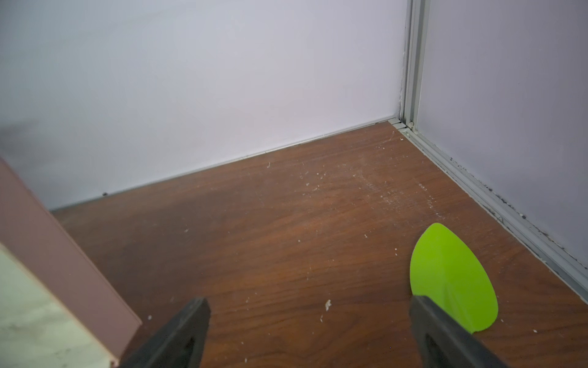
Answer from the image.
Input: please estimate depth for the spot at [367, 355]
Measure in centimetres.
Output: 19.7 cm
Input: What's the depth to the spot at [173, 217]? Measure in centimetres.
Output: 42.0 cm
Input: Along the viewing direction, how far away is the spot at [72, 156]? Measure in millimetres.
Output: 508 mm
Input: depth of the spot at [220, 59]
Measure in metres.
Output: 0.432 m
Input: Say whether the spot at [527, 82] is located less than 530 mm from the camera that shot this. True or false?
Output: True
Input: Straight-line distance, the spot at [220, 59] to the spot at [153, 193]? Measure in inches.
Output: 13.7 in
